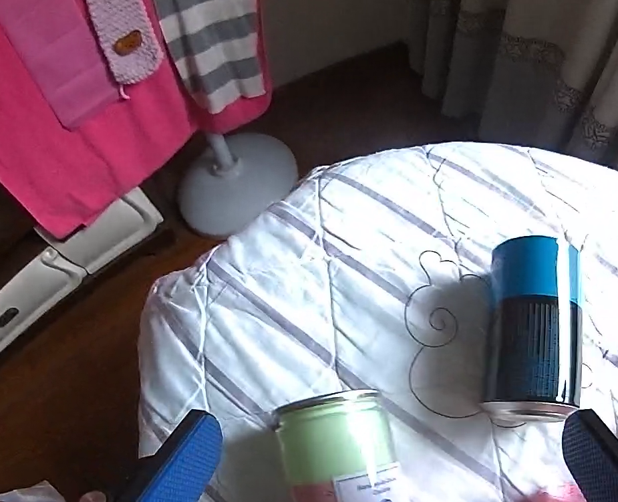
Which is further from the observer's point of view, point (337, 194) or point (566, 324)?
point (337, 194)

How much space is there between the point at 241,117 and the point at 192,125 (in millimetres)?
123

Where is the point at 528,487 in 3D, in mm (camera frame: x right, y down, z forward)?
(140, 156, 209)

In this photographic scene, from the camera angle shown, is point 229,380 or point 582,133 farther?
point 582,133

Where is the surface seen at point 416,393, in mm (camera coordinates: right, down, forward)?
(70, 94, 255)

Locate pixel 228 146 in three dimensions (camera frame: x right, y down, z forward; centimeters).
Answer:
(-25.4, -32.3, 122.9)

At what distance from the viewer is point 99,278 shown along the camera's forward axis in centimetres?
116.5

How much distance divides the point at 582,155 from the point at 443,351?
2.479 feet

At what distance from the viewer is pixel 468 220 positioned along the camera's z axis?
0.309 m

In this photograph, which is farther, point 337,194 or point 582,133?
point 582,133

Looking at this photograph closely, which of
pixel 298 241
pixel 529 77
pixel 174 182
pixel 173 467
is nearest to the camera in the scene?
pixel 173 467

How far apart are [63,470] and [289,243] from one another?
1189 mm

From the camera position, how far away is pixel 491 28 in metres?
0.871

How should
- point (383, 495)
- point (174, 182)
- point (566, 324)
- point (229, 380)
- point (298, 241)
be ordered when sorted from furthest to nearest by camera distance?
point (174, 182)
point (298, 241)
point (229, 380)
point (566, 324)
point (383, 495)

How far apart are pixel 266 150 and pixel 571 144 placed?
0.847 meters

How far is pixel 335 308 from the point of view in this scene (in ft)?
0.963

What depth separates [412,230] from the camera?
0.313 metres

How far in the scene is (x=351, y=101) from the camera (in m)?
1.308

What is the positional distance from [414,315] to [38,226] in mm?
967

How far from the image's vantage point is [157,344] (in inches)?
12.29

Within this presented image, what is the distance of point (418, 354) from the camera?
26.7cm

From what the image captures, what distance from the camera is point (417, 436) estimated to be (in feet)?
0.790

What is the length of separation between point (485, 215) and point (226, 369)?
0.233 meters
